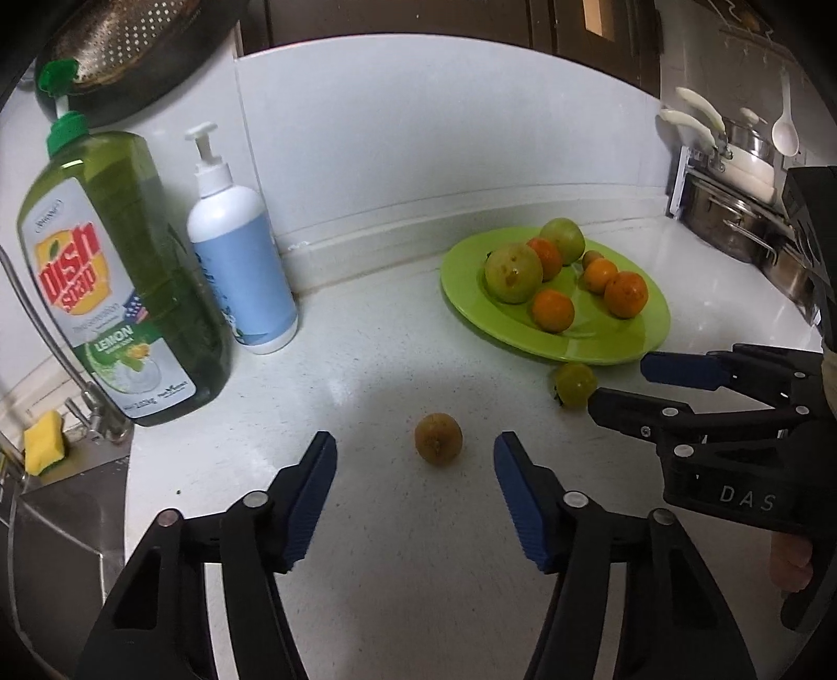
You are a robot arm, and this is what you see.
If the small green fruit at (575, 384) were pulled directly toward the white-and-blue pump bottle at (238, 261), would it move to the right or left in the image?
[a] right
[b] left
b
Someone behind the camera has a finger on the small green fruit at (575, 384). Should I tell them to slide it right or left to reach the small brown fruit at (438, 438)?
[a] left
[b] right
a
If this photo were flipped top to bottom, would the small brown fruit at (438, 438) appear to the right or left of the white-and-blue pump bottle at (238, 261)?
[a] left
[b] right
b
